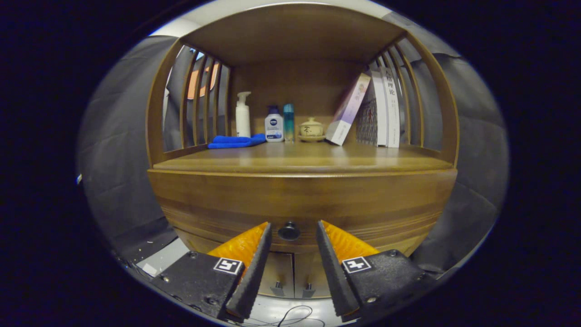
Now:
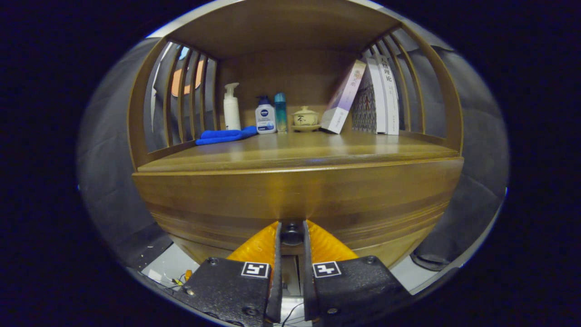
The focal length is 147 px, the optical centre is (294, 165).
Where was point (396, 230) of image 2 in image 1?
[386, 237]
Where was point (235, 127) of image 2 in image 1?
[245, 134]
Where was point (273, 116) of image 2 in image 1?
[281, 126]
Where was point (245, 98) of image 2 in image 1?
[256, 106]
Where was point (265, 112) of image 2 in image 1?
[274, 122]
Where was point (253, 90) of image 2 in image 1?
[263, 99]
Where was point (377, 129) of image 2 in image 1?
[378, 142]
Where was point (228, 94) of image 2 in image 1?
[241, 102]
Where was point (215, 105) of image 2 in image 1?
[227, 110]
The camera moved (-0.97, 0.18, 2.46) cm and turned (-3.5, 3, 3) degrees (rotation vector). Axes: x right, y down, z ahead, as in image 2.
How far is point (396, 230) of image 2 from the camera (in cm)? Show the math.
Same point in image 1: (386, 237)
Lens distortion: too large to triangulate
Depth ≈ 14.5 cm
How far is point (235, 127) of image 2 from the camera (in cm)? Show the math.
Same point in image 1: (245, 134)
Lens distortion: too large to triangulate
Depth ≈ 45.8 cm
